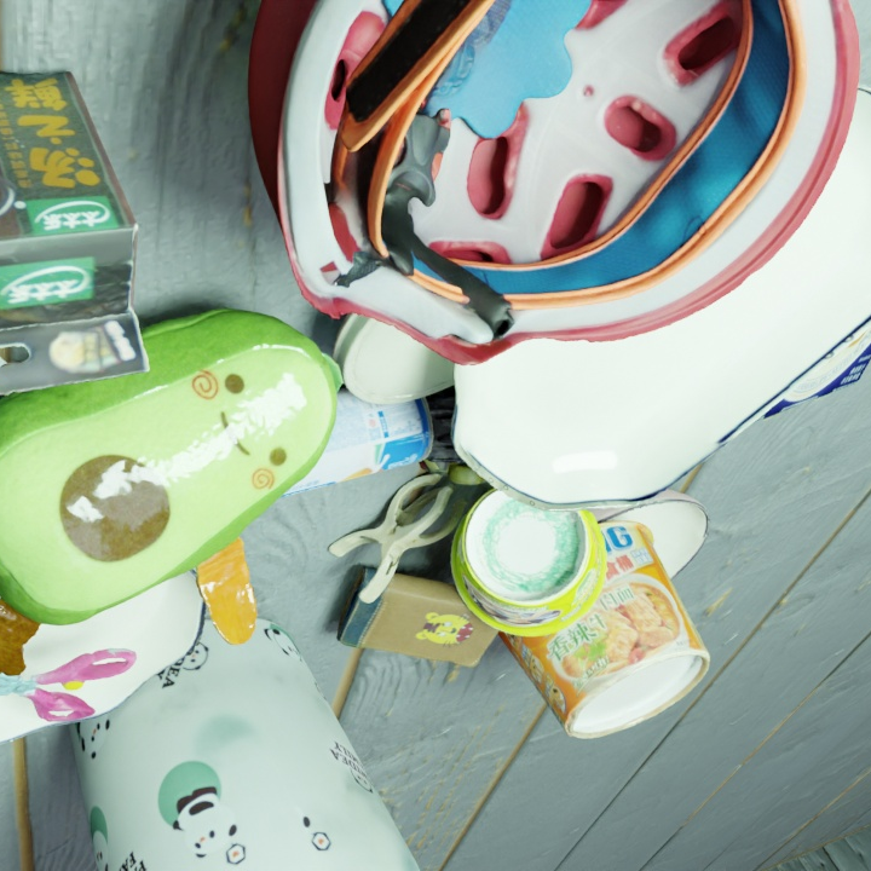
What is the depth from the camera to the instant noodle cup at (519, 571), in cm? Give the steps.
Edges: (450, 562), (606, 562)
True span parallel to the image plane ≈ 10.5 cm
Span in pixels = 606 - 450 = 156 px
Focal length ≈ 1110 px
Depth = focal length × true span / span in pixels = 1110 × 10.5 / 156 = 74.7 cm
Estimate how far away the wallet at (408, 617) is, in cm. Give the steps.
Edges: (347, 607), (496, 633)
True span parallel to the image plane ≈ 11.5 cm
Span in pixels = √((496 - 347)² + (633 - 607)²) = 151 px
Depth = focal length × true span / span in pixels = 1110 × 11.5 / 151 = 84.5 cm
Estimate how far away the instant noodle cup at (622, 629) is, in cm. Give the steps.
Edges: (600, 525), (704, 674)
True span parallel to the image plane ≈ 14.1 cm
Span in pixels = √((704 - 600)² + (674 - 525)²) = 182 px
Depth = focal length × true span / span in pixels = 1110 × 14.1 / 182 = 86.0 cm
